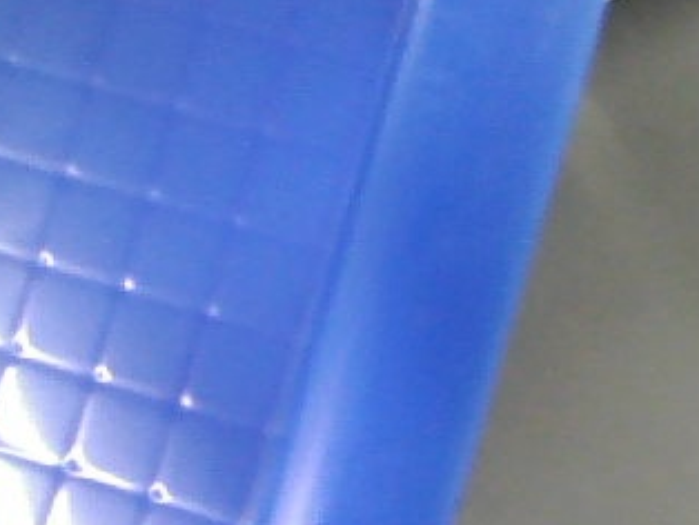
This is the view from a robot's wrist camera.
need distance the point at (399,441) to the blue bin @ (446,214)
Estimated: 0.7 inches.
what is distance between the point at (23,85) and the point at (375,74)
Looks like 3.3 inches.
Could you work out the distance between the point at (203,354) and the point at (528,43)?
About 6.8 inches.
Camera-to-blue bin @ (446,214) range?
The depth is 3.6 inches.
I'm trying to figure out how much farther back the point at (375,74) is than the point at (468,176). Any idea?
7.0 inches more distance.
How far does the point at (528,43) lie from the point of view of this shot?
3.7 inches, roughly.
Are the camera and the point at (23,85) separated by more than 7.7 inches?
yes
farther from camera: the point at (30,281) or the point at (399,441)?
The point at (30,281) is more distant.
